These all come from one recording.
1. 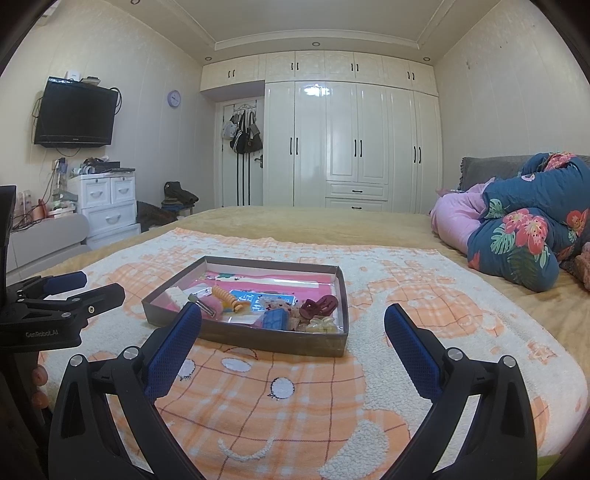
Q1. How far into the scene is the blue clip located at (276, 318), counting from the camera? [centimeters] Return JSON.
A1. {"estimate_cm": 27.8}

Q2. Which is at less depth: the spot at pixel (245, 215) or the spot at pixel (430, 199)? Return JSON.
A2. {"estimate": "spot at pixel (245, 215)"}

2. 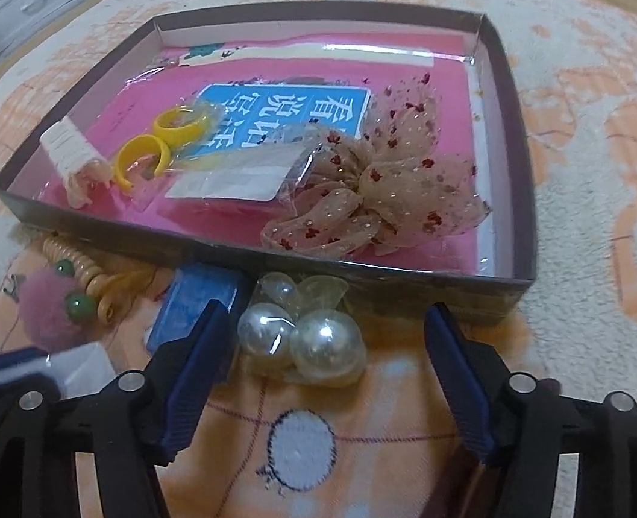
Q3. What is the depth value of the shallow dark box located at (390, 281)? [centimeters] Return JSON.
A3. {"estimate_cm": 12.0}

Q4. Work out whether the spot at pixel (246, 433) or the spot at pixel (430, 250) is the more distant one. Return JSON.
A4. {"estimate": "spot at pixel (430, 250)"}

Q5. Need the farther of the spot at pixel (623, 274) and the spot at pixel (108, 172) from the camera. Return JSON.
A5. {"estimate": "spot at pixel (108, 172)"}

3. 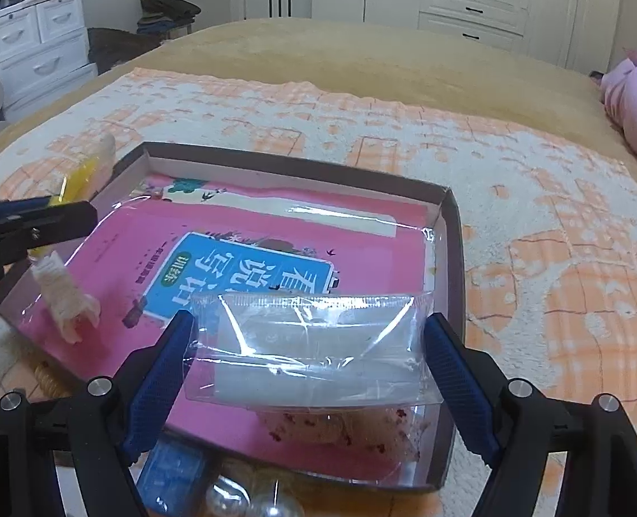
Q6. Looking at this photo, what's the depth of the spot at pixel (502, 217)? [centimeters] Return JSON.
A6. {"estimate_cm": 28.9}

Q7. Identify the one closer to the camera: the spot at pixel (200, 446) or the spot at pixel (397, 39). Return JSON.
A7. {"estimate": "spot at pixel (200, 446)"}

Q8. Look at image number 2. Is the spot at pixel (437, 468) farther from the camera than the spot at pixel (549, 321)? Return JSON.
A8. {"estimate": false}

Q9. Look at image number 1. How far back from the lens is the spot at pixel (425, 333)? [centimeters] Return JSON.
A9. {"estimate_cm": 7.7}

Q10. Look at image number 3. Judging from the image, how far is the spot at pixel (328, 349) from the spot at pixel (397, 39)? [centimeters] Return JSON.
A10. {"estimate_cm": 119.5}

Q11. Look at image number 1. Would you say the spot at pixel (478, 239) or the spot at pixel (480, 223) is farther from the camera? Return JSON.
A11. {"estimate": "spot at pixel (480, 223)"}

